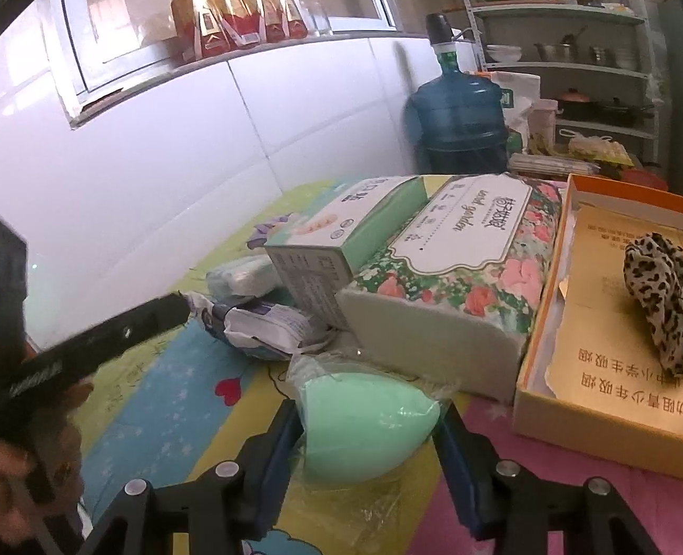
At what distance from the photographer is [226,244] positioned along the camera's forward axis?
1.421 ft

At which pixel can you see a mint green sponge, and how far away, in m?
(362, 426), 0.090 m

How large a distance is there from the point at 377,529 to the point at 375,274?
0.111 meters

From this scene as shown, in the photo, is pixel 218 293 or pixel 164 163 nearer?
pixel 218 293

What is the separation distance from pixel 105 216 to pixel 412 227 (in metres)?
0.374

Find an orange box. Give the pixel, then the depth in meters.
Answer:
[546,374], 0.123 meters

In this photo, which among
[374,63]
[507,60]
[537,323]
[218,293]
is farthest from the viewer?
[507,60]

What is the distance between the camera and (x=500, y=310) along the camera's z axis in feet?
0.344

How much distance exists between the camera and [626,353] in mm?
112

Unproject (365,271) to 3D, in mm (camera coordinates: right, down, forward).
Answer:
(11, -3, 148)

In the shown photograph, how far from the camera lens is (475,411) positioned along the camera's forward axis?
0.129m

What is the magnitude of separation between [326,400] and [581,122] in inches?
78.60

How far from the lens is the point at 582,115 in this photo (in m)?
1.251

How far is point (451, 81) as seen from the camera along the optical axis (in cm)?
75.3

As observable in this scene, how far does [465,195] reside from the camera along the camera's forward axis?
17.6 cm

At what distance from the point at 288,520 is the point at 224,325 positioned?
0.117m

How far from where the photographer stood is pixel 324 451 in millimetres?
87

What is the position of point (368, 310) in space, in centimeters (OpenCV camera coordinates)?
(1.2, 1.4, 14.1)

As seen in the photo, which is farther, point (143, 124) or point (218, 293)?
point (143, 124)

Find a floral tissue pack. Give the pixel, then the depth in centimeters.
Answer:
(456,279), 12.1 centimeters
